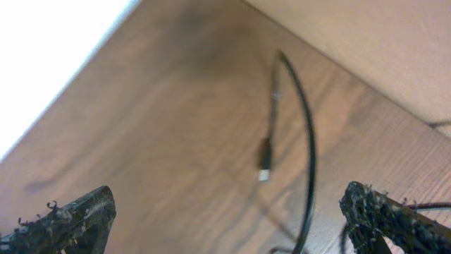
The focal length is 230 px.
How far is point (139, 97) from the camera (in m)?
0.31
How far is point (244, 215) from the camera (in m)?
0.27
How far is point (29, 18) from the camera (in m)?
0.25
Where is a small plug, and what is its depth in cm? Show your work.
Position in the image: (266, 148)
Opposite edges: (264, 181), (267, 138)
Size in pixels = √((267 − 264)² + (181 − 138)²) = 43 px
Actual size ≈ 5.2 cm
Depth = focal length × actual size ÷ size in pixels = 230 × 5.2 ÷ 43 = 27.8 cm
